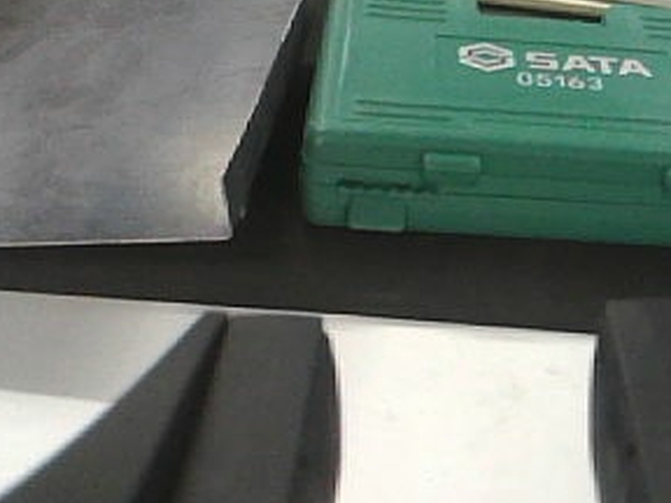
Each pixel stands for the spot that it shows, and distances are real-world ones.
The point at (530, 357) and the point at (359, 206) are 0.142 m apart.
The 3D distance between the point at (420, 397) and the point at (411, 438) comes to 0.034 m.
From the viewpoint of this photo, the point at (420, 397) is 0.686 m away.
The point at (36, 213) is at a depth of 0.695 m.
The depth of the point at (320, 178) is 0.730 m.
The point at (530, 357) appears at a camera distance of 0.718 m.
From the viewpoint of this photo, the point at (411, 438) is 0.659 m away.
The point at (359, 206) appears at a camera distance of 0.737 m.
